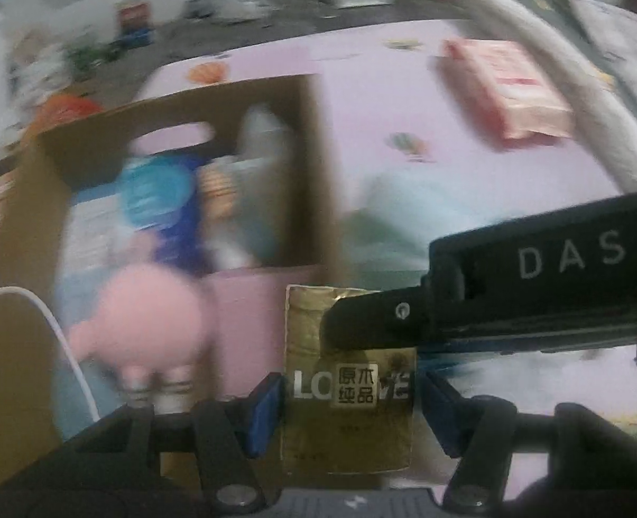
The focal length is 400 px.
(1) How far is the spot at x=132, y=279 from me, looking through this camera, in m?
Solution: It's roughly 0.268m from the lens.
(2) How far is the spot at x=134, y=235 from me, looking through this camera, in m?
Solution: It's roughly 0.314m from the lens.
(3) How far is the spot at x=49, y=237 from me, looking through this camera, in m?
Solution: It's roughly 0.329m from the lens.
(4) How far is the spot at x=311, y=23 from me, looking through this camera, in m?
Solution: It's roughly 1.409m from the lens.
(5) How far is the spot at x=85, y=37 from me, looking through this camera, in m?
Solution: It's roughly 1.295m from the lens.
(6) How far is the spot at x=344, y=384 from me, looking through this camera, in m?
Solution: It's roughly 0.128m from the lens.
